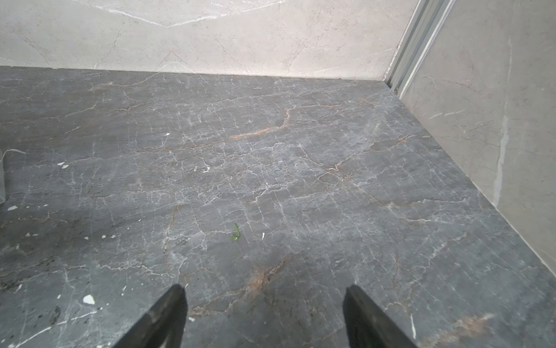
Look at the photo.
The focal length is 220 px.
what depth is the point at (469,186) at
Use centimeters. About 27.1 cm.
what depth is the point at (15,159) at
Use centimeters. About 21.8 cm.
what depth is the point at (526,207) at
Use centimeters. About 28.6 cm.
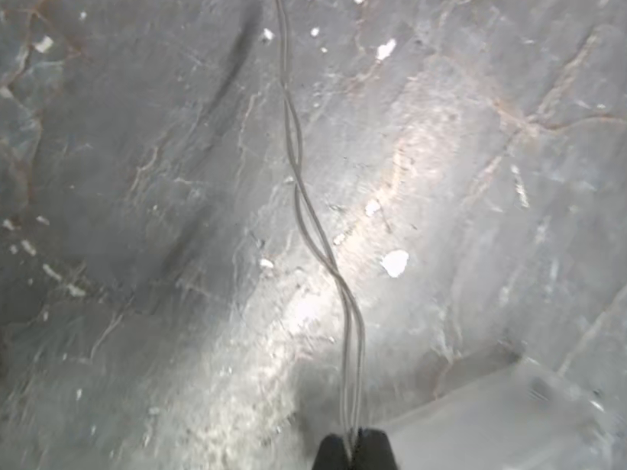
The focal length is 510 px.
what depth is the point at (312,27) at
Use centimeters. About 12.4 cm.
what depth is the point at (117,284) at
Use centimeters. About 12.6 cm.
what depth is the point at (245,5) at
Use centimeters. About 11.9 cm.
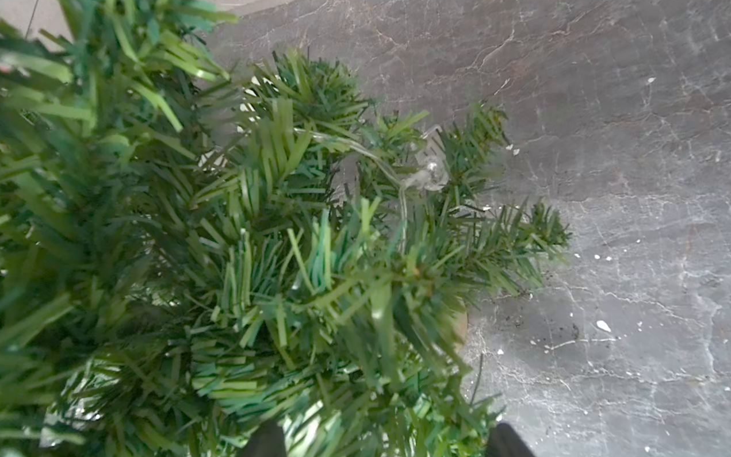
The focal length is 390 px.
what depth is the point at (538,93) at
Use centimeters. About 32.4 cm.
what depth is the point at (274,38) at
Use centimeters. About 54.6 cm.
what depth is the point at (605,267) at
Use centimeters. About 27.5 cm.
